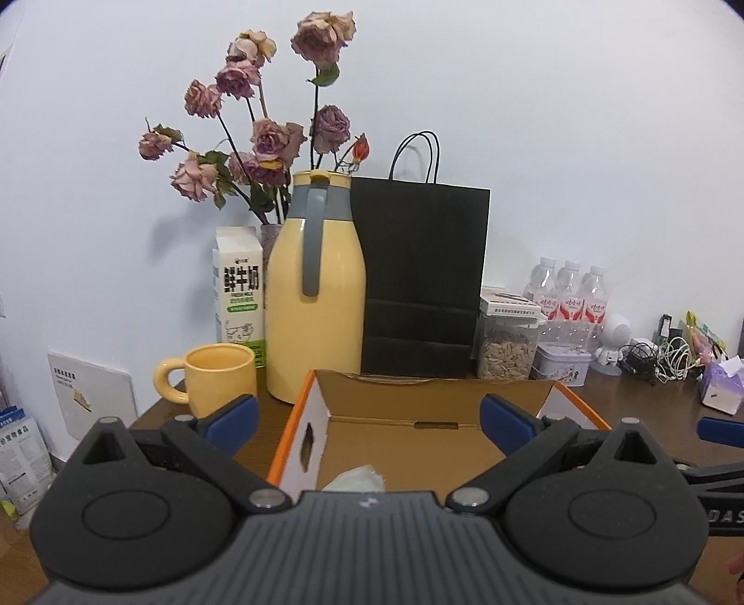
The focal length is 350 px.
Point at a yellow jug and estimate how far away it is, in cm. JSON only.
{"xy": [316, 280], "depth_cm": 40.1}
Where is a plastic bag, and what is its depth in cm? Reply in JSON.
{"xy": [362, 477], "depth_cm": 25.2}
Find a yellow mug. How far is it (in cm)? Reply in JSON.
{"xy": [218, 373], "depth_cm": 37.4}
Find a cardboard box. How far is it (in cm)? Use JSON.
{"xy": [417, 429], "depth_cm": 42.5}
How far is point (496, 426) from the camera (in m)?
0.125
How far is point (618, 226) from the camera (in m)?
0.623
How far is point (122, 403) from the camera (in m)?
0.787
